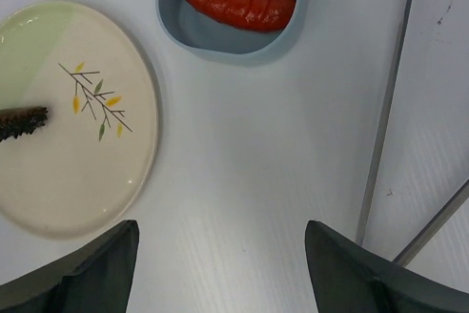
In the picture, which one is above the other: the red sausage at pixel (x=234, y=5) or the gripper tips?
The red sausage at pixel (x=234, y=5)
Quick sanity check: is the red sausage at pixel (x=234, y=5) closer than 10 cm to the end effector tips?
No
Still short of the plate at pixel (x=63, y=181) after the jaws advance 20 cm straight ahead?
No
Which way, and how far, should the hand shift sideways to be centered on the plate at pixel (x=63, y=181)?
Left by 14.4 cm
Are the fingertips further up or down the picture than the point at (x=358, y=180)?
Down
